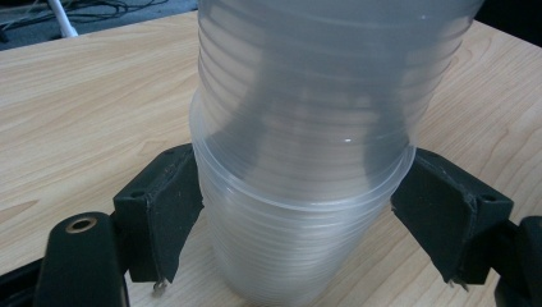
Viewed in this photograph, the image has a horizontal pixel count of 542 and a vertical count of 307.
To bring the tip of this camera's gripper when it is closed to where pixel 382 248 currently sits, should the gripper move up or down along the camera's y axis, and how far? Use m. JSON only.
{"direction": "down", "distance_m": 0.049}

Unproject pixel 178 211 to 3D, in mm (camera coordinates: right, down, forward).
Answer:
(-26, 16, 79)

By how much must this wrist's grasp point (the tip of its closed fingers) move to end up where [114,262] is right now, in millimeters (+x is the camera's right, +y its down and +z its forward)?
(-39, 13, -61)

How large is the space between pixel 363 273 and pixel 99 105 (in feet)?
0.76

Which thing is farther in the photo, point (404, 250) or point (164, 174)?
point (404, 250)

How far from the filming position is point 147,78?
255 mm

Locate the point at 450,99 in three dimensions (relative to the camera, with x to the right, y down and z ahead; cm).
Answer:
(17.9, -5.5, 27.4)

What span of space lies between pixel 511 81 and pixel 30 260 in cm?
45.1

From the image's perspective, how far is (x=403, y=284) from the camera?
15.3cm

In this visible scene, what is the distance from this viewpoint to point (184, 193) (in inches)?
3.26

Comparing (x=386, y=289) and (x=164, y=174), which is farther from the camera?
(x=386, y=289)

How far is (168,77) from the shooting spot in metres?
0.26

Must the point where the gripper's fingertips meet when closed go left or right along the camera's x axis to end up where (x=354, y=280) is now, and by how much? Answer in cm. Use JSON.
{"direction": "right", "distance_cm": 3.7}

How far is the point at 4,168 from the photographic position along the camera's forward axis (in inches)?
7.12

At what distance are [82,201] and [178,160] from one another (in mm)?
127

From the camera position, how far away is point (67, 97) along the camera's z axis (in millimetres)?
230

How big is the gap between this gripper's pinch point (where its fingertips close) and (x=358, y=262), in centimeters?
8.2

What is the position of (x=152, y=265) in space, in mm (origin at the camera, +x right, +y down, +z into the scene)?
(-29, 28, 69)

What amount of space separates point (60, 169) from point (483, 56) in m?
0.45

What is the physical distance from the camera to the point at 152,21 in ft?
1.08

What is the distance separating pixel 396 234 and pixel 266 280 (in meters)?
0.10

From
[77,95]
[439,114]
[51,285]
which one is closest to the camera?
[51,285]

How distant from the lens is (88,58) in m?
0.27

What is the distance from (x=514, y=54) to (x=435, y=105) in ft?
0.65

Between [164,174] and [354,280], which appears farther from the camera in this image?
[354,280]

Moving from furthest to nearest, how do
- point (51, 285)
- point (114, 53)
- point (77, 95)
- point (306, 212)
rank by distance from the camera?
point (114, 53), point (77, 95), point (306, 212), point (51, 285)

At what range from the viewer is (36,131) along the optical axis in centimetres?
20.3
